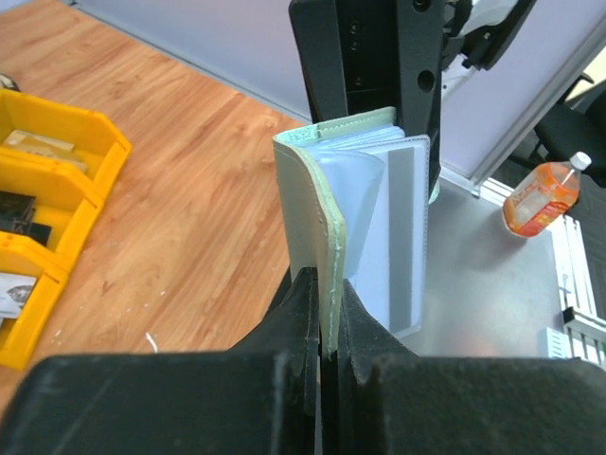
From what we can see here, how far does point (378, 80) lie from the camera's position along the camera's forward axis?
198 millimetres

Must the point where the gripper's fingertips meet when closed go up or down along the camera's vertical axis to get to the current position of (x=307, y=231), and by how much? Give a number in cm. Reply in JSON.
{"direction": "up", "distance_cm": 1.9}

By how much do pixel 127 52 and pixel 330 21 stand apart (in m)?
0.81

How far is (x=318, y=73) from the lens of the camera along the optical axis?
188 mm

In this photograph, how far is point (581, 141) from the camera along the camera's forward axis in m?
2.07

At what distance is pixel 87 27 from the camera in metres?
0.86

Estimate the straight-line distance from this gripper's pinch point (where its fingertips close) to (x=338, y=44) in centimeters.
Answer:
10.8

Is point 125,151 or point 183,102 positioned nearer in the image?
point 125,151

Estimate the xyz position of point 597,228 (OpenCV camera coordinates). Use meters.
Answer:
(1.829, 0.009, 2.399)

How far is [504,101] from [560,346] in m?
0.47

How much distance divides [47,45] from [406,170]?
2.882 ft

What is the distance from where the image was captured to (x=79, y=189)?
1.839 ft

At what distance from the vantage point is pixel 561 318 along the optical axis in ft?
2.46

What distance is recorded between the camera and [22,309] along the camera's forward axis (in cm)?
48.1

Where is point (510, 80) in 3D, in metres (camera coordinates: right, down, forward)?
(0.395, -0.280, 0.749)

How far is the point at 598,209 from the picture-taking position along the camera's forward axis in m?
2.54

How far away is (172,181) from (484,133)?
63.1 centimetres

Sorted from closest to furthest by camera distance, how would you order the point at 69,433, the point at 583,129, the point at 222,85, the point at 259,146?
the point at 69,433 → the point at 259,146 → the point at 222,85 → the point at 583,129

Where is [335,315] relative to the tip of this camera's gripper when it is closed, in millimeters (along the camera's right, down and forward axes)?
(-2, 2, -48)

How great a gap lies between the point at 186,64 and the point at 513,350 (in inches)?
35.40

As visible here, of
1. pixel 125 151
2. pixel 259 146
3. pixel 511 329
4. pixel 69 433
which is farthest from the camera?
pixel 259 146

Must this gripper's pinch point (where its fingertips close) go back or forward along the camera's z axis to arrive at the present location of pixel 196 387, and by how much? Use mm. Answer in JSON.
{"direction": "back", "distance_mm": 115}

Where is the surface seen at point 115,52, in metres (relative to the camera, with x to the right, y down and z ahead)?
(-0.372, -0.349, 0.842)

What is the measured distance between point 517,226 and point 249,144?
58.0 cm

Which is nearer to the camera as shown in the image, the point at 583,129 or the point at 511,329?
the point at 511,329

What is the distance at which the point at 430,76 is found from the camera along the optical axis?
18.3cm

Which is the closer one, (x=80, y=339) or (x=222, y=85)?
(x=80, y=339)
